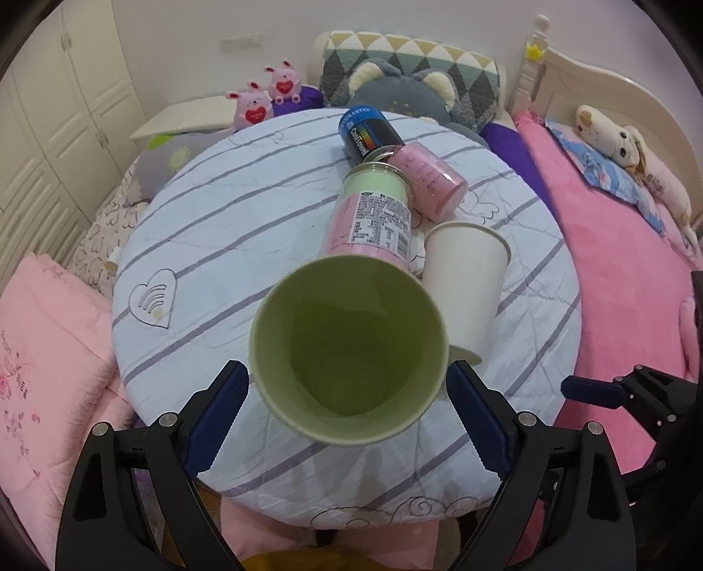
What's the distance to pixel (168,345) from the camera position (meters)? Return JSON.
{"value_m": 0.193}
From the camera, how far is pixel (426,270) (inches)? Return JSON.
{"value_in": 7.2}
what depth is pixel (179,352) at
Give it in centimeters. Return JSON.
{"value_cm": 19.0}
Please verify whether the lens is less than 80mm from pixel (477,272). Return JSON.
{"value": false}
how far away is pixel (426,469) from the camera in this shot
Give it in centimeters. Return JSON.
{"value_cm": 15.1}
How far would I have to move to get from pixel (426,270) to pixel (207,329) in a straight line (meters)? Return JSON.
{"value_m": 0.178}
